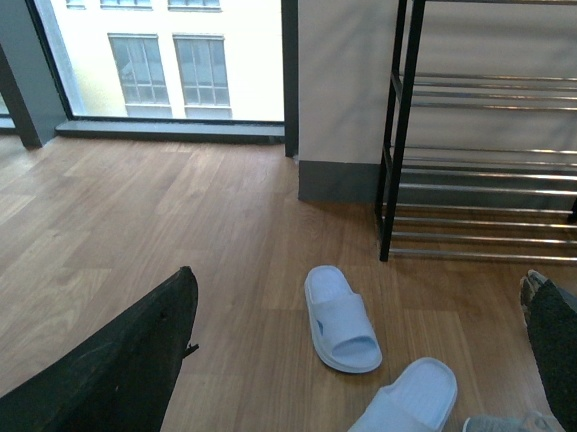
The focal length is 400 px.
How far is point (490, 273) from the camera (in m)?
0.802
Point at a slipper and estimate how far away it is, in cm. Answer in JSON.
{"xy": [345, 342], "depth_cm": 62.1}
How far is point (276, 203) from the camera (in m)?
1.032
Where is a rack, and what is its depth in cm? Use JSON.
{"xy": [432, 224], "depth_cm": 93.1}
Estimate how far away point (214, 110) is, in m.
1.618
